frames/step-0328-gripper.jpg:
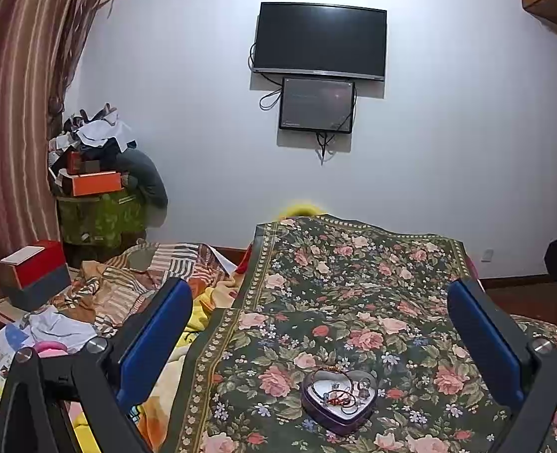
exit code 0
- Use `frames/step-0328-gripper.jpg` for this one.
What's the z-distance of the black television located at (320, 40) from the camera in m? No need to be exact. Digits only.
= 1.4
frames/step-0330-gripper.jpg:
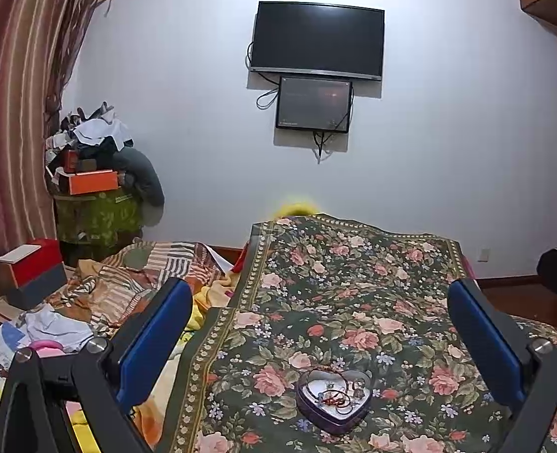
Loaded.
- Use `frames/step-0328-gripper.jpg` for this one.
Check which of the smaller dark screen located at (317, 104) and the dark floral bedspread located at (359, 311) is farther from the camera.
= smaller dark screen
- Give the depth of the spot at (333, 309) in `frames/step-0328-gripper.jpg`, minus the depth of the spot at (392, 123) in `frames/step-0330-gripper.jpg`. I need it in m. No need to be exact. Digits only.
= -0.9
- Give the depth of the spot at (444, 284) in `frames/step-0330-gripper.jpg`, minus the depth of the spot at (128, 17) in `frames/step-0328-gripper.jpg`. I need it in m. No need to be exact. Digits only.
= -0.7
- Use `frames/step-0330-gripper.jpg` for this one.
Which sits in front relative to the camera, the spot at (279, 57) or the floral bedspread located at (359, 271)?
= floral bedspread located at (359, 271)
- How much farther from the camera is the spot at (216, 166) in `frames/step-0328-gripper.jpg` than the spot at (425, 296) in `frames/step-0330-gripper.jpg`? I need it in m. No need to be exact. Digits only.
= 1.0
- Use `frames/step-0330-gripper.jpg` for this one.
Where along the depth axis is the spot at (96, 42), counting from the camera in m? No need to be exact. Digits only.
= 1.6
